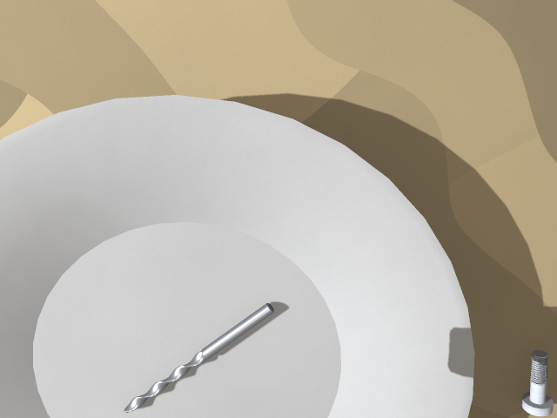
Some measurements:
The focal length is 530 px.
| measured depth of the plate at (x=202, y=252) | 164 mm. |
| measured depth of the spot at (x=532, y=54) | 155 mm. |
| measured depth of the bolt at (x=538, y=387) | 177 mm. |
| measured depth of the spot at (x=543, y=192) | 166 mm. |
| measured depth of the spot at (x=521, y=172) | 164 mm. |
